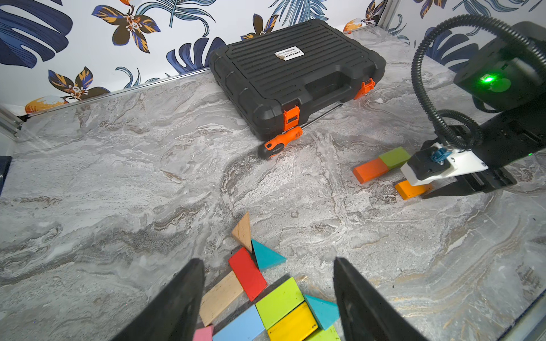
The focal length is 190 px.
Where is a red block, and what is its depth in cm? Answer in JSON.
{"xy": [246, 273], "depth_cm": 27.1}
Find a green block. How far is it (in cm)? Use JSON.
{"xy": [279, 302], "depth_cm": 25.5}
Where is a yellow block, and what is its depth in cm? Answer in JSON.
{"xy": [292, 324], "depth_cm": 24.3}
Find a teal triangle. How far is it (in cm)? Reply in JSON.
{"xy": [266, 255], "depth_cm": 28.1}
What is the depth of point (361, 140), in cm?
41.8
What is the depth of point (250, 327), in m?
0.241
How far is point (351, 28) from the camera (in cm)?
76.1
